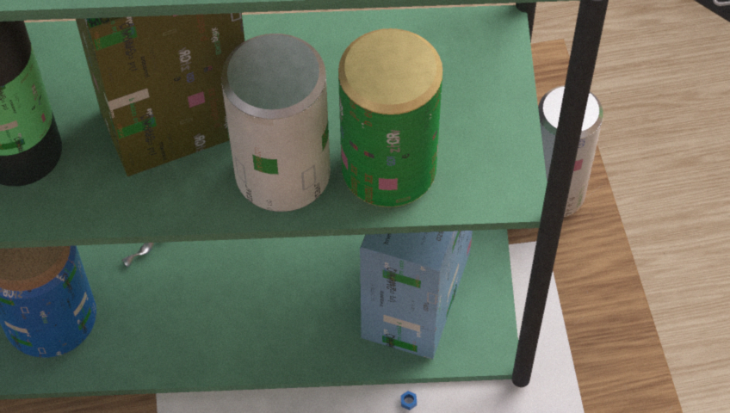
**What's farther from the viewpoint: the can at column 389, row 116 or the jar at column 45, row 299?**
jar

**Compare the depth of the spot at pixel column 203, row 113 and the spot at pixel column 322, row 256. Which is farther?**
spot at pixel column 322, row 256

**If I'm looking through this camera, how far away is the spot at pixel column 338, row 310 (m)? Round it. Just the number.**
1.3

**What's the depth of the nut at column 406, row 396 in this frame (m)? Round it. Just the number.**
1.3

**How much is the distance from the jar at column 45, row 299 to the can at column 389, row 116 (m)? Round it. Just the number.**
0.4

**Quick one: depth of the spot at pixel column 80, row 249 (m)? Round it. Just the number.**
1.3

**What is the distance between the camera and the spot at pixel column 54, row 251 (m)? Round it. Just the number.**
1.2

